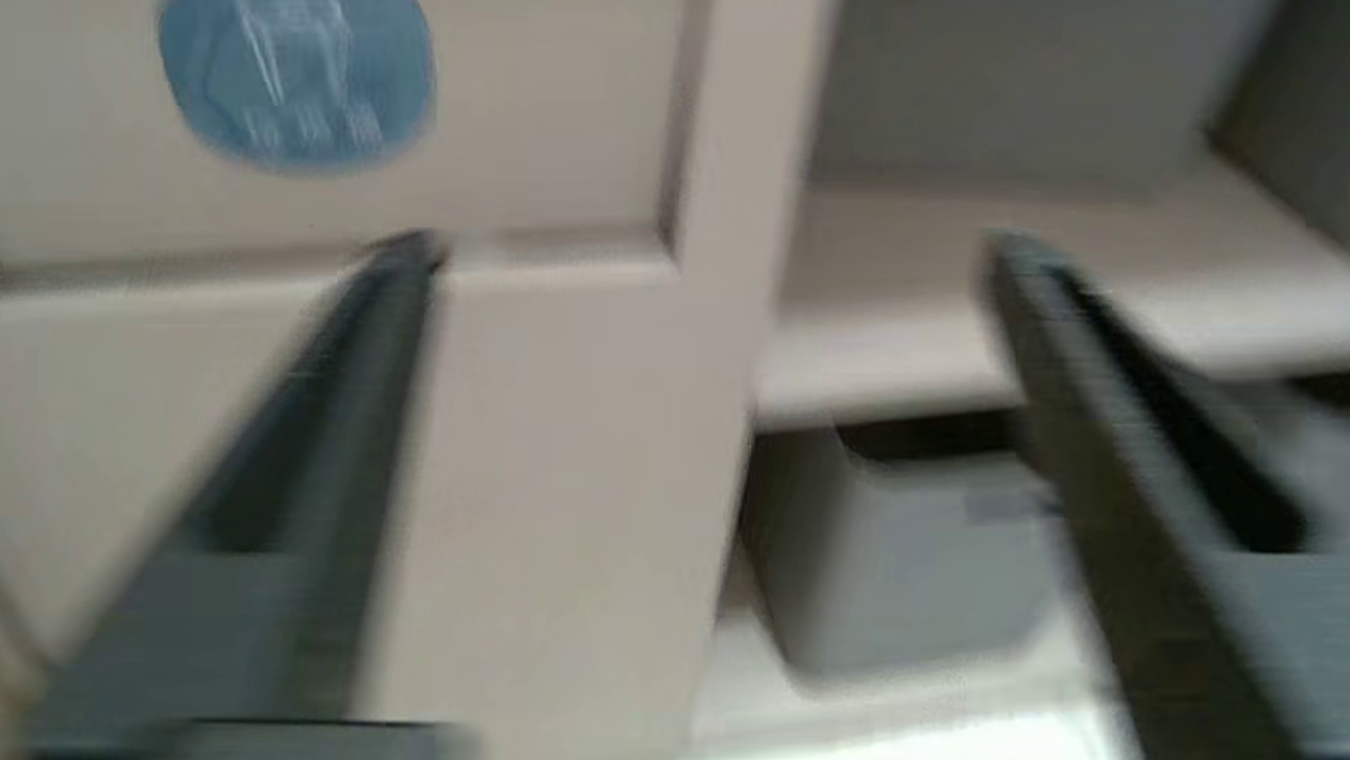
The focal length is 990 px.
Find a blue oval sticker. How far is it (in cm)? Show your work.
Location: (297, 52)
Edges: (165, 76), (429, 43)
Apparent size = √((429 - 165)² + (76 - 43)²) = 266 px
True size ≈ 9.9 cm
Distance from the camera = focal length × true size / apparent size = 990 × 9.9 / 266 = 36.8 cm
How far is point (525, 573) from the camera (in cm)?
61.0
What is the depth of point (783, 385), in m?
0.573
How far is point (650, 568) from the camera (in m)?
0.634
